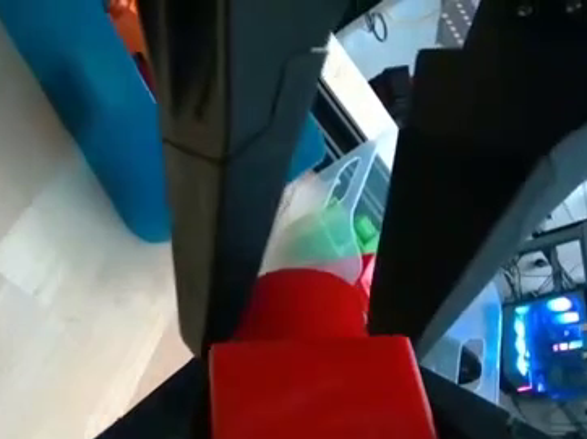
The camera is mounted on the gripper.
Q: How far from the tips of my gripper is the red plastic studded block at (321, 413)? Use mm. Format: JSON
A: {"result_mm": 34}
